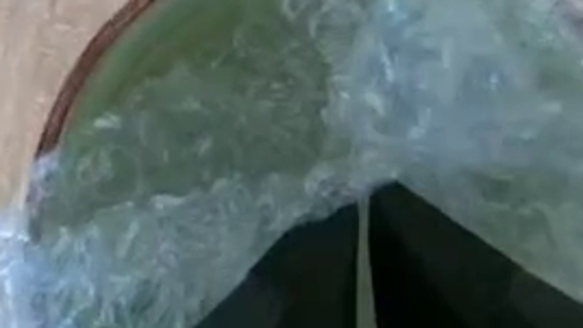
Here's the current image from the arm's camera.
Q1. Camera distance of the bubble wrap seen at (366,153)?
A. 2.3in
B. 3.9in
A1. B

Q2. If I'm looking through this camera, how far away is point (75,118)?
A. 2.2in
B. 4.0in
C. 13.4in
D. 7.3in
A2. B

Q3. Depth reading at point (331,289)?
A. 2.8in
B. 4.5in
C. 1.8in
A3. A

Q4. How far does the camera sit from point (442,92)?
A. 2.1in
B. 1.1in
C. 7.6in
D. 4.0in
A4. D

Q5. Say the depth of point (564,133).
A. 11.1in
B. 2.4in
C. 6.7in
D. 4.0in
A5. D

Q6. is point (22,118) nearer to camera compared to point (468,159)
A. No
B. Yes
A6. A

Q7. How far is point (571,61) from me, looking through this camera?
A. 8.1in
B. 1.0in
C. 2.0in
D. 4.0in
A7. D

